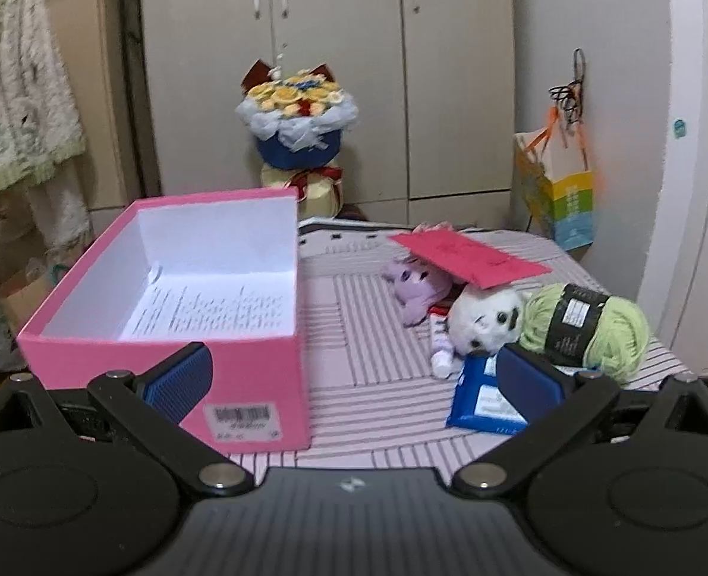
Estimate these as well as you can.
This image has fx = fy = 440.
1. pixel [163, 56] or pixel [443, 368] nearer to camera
pixel [443, 368]
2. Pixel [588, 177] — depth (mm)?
about 822 mm
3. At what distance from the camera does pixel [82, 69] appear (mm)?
about 1012 mm
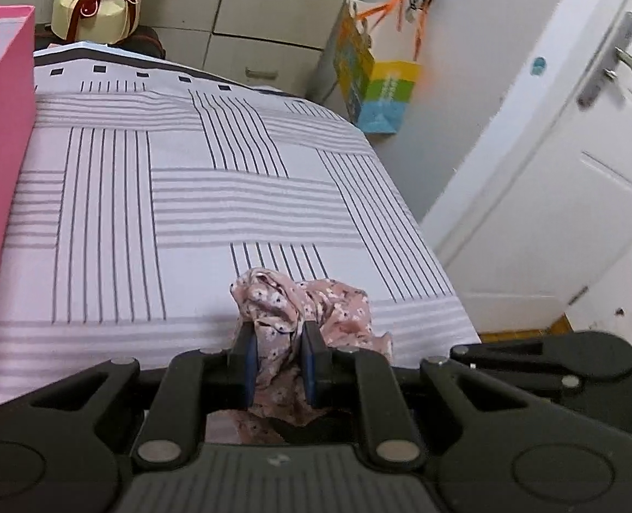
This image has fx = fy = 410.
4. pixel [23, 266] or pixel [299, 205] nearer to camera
pixel [23, 266]
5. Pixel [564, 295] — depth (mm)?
about 1237 mm
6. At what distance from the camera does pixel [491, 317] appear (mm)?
about 1201 mm
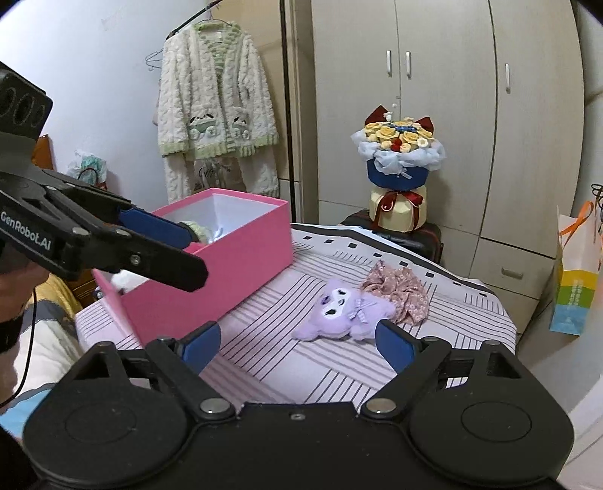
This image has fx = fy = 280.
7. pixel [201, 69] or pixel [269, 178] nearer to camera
pixel [201, 69]
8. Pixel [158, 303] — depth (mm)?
about 285 mm
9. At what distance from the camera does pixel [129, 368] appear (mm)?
about 75 mm
